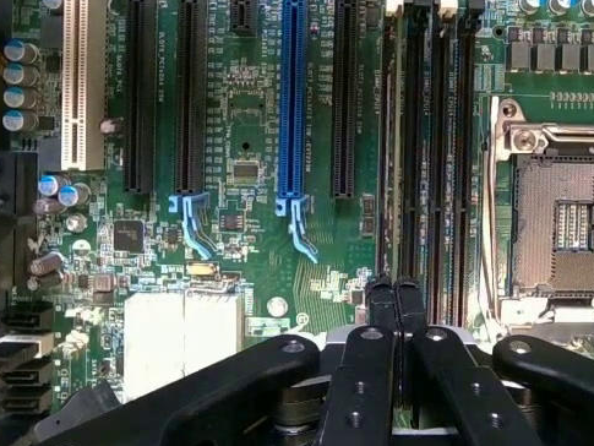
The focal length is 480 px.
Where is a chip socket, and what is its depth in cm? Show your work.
Pixel: (573, 201)
Edge pixels: (573, 297), (576, 157)
Size in the image = sqrt((576 - 573)^2 + (297 - 157)^2) = 140 px
Real size ≈ 5.7 cm
Depth = focal length * real size / size in the image = 480 * 5.7 / 140 = 19.5 cm
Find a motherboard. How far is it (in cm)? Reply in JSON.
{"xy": [308, 85], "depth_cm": 19.6}
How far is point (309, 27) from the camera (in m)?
0.196
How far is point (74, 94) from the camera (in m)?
0.180
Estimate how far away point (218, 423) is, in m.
0.085
